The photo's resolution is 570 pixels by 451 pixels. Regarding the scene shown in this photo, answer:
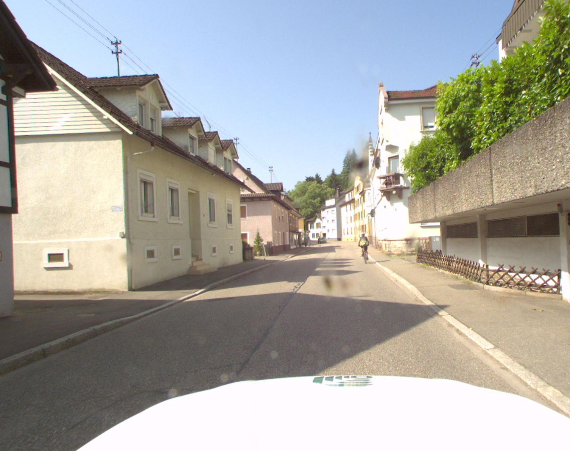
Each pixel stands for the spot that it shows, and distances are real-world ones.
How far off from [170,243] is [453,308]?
39.4ft

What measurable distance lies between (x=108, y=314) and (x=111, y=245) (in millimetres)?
4216

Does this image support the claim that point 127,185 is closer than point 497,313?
No

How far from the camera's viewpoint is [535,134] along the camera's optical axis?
5.76 meters

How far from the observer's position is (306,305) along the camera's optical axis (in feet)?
27.5

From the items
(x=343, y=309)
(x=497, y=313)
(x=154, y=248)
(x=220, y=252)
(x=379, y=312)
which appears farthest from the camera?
(x=220, y=252)

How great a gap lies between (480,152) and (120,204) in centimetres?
1119

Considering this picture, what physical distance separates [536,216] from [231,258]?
697 inches

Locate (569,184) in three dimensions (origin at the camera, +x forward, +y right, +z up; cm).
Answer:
(492, 425, 61)

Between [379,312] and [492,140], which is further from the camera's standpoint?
[492,140]

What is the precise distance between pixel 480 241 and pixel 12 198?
13424 mm

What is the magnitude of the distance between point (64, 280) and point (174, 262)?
12.9 feet

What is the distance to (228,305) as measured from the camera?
31.0 ft

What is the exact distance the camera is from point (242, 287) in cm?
1349

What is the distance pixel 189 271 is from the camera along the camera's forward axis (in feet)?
56.8

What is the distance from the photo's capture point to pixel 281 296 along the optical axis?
33.0 ft

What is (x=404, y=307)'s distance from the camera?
7540 millimetres

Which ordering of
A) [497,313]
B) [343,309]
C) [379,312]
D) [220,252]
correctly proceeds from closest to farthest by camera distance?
[497,313], [379,312], [343,309], [220,252]

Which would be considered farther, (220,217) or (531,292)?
(220,217)

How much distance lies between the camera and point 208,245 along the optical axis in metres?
19.9

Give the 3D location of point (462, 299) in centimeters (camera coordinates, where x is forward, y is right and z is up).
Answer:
(769, 401, -163)

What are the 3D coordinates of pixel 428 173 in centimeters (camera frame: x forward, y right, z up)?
(1313, 540, 193)

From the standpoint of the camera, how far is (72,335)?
7071 millimetres
